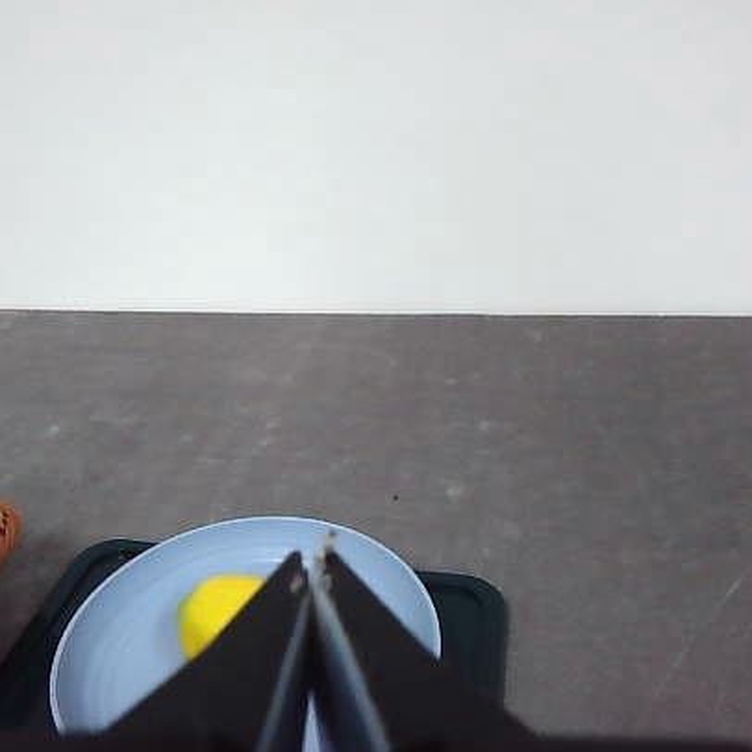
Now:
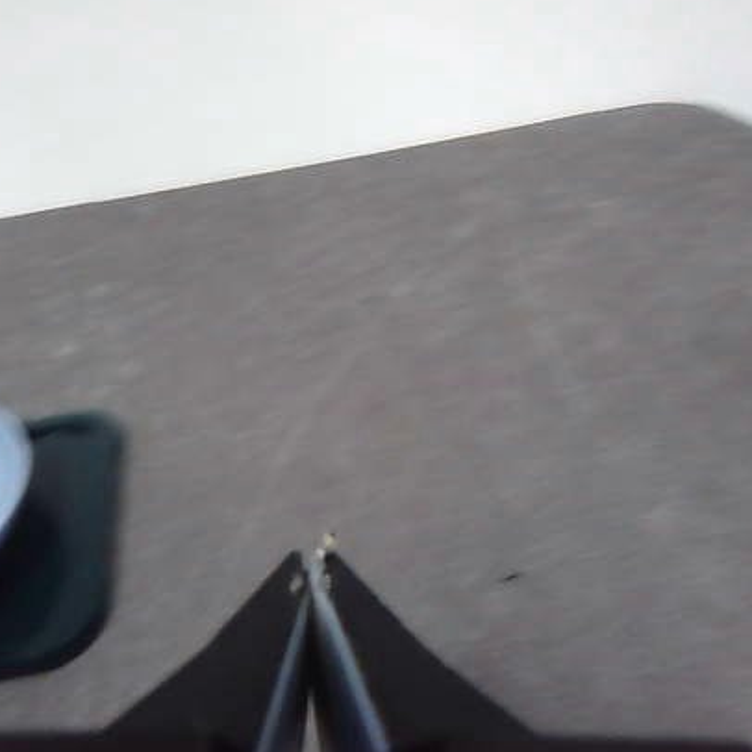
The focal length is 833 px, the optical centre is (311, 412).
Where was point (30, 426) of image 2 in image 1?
[423, 578]
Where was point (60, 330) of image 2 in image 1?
[451, 465]
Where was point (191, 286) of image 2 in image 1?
[575, 446]
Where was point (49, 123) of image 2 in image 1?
[464, 241]
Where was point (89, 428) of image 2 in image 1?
[478, 597]
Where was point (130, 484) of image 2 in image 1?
[513, 670]
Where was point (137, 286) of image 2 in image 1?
[523, 431]
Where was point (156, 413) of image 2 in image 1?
[538, 595]
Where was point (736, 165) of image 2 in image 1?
out of view
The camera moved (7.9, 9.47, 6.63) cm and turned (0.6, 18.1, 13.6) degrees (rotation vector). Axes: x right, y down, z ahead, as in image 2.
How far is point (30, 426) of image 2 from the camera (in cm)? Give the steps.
Same point in image 1: (423, 578)
Lens distortion: small
Without the rotation = (423, 578) rotated by (-0.6, -18.1, -13.6) degrees = (197, 587)
Parallax in x = 197 − 30 = 167 px
Pixels from centre = 197 − 311 = -114 px
Depth = (focal length × move right − pixels from centre × move ahead) / parallax = (833 × 7.9 − (-114) × 6.63) / 167 = (6580.7 − (-755.82)) / 167 = 7336.52 / 167 = 43.9 cm
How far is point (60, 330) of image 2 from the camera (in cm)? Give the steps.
Same point in image 1: (451, 465)
Lens distortion: small
Without the rotation = (451, 465) rotated by (-0.6, -18.1, -13.6) degrees = (198, 470)
Parallax in y = 470 − 330 = 140 px
Pixels from centre = 470 − 412 = 58 px
Depth = (focal length × move down − pixels from centre × move ahead) / parallax = (833 × 9.47 − 58 × 6.63) / 140 = (7888.51 − 384.54) / 140 = 7503.97 / 140 = 53.6 cm
